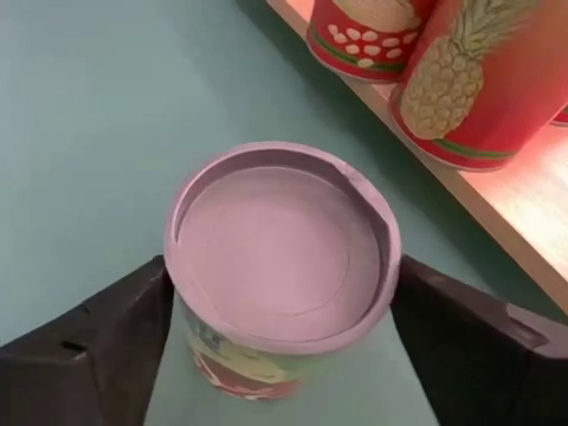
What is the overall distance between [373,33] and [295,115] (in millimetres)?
83

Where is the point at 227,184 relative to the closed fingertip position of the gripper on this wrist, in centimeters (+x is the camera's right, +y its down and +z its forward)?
(-1.8, -2.7, 0.2)

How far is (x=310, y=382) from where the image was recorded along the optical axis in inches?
6.47

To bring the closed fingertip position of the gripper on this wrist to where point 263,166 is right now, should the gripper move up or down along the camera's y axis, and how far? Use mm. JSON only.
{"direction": "up", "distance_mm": 32}

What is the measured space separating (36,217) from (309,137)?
16.1cm

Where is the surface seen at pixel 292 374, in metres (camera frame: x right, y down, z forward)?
(0.002, 0.043, 0.104)

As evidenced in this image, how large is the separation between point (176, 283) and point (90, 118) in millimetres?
180

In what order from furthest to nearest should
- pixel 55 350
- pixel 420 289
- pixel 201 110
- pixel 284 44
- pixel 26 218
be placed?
pixel 284 44
pixel 201 110
pixel 26 218
pixel 420 289
pixel 55 350

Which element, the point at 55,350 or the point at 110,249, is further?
the point at 110,249

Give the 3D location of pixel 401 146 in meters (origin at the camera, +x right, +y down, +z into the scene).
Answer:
(0.074, -0.042, 0.249)

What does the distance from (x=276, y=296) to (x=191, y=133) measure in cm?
15.9

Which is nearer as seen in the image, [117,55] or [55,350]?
[55,350]

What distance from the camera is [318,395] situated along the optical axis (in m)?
0.162

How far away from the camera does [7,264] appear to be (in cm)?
17.0

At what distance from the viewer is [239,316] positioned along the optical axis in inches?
3.72

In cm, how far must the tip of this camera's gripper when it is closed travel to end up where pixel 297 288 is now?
0.8

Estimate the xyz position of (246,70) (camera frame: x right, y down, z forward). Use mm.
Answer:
(-27, -102, 273)

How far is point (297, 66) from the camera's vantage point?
0.283 m

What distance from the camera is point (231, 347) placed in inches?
3.55

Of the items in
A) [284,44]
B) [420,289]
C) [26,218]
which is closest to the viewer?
[420,289]

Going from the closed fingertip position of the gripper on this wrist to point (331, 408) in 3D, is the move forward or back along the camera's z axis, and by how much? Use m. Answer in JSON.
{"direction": "forward", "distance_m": 0.051}

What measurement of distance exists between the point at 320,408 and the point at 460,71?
0.143 m

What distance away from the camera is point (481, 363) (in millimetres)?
73

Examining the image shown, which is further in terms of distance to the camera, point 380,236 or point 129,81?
point 129,81

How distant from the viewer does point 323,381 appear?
16.6 cm

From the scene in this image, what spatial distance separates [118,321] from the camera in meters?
0.068

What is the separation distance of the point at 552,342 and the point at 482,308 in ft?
0.042
